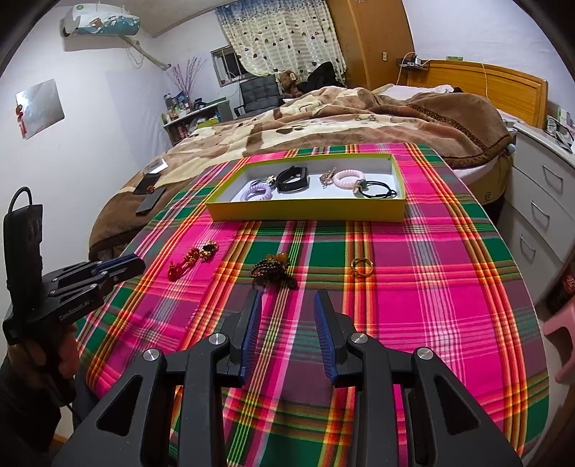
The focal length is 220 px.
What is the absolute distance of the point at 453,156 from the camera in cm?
51.7

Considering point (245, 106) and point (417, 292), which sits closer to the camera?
point (417, 292)

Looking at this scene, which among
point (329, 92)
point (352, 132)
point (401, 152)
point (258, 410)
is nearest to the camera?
point (258, 410)

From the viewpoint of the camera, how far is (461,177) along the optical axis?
0.501m

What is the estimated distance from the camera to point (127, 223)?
2.009 feet

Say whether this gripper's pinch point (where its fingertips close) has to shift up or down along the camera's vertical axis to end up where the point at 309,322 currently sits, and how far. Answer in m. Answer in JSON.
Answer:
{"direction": "down", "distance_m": 0.032}

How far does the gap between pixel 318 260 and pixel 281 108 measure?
1.359m

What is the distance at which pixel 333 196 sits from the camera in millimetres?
313

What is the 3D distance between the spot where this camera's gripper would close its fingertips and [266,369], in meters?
0.069

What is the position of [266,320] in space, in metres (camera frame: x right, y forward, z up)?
(-0.017, 0.188, -0.071)

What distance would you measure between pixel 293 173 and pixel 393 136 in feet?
1.570

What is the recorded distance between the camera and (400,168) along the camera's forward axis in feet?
1.134

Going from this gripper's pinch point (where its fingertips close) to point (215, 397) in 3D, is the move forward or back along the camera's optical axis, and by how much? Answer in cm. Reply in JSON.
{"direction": "back", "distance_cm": 7.8}

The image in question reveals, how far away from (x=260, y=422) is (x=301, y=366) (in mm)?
55

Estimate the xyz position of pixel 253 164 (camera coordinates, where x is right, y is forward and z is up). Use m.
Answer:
(-0.065, 0.420, 0.152)

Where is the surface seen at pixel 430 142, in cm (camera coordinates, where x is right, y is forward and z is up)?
(46.4, 54.8, 31.6)

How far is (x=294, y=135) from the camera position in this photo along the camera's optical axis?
80.3 cm

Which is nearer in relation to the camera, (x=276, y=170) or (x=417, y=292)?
(x=417, y=292)

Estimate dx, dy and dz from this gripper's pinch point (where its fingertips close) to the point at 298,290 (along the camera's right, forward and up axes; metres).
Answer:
(0.011, 0.077, -0.010)

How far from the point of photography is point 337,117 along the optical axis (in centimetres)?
95.8

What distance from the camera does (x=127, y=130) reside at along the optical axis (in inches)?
59.46

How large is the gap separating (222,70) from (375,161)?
285.2cm

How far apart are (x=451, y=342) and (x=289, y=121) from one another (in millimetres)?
1205

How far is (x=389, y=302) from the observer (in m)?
0.172

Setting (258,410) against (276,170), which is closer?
(258,410)

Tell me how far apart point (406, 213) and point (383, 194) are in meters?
0.044

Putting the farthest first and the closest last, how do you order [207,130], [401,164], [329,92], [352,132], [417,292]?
[207,130] > [329,92] > [352,132] > [401,164] > [417,292]
